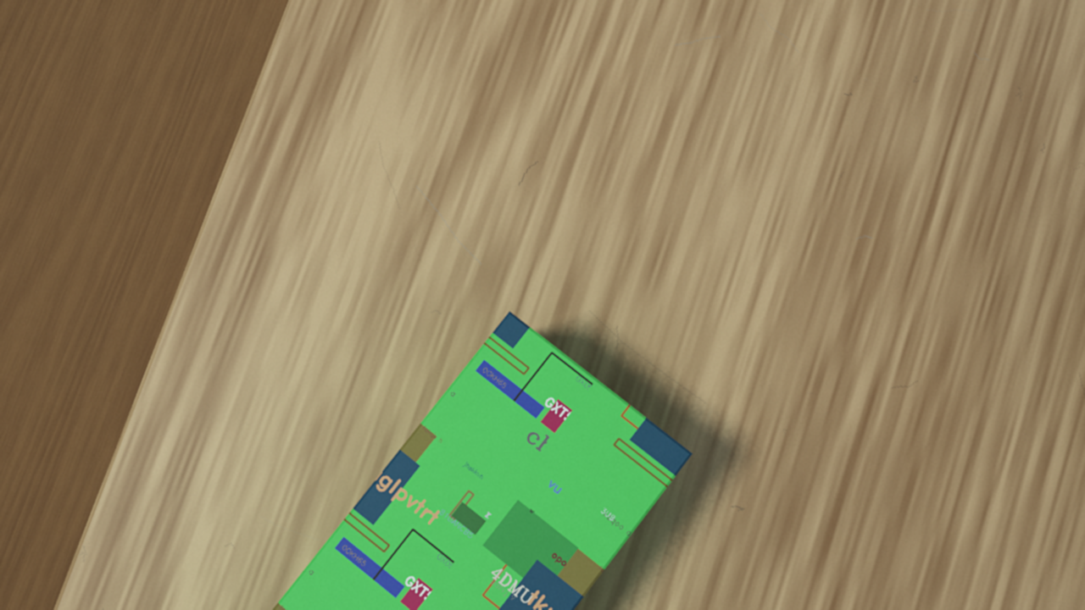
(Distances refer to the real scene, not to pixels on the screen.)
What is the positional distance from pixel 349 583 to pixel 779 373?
17.7 cm

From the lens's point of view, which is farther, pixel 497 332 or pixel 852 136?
pixel 852 136

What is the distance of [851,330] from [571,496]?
14.0 centimetres

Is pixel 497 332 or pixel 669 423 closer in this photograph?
pixel 497 332

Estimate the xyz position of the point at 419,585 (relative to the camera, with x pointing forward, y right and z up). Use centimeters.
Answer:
(35.5, -3.8, -8.6)

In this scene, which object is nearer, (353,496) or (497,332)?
(497,332)

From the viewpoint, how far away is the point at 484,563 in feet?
1.166

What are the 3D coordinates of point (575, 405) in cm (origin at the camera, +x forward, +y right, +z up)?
(36.2, 1.0, -3.1)

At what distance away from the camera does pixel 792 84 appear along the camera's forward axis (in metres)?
0.447

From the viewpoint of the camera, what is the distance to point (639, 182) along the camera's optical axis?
1.450 ft

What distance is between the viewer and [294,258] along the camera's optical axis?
1.438 feet

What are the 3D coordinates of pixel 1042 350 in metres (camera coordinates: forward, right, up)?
(0.433, 0.187, -0.017)

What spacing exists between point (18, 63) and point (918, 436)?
1027mm

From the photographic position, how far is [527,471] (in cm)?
35.9

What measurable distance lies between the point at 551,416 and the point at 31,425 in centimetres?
89.7

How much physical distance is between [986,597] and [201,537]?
0.942ft

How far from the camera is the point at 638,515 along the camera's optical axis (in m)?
0.357

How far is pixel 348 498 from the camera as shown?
1.398 feet

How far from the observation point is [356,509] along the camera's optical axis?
0.358m

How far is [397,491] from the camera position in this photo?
14.12 inches

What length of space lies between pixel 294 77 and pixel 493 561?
0.680ft
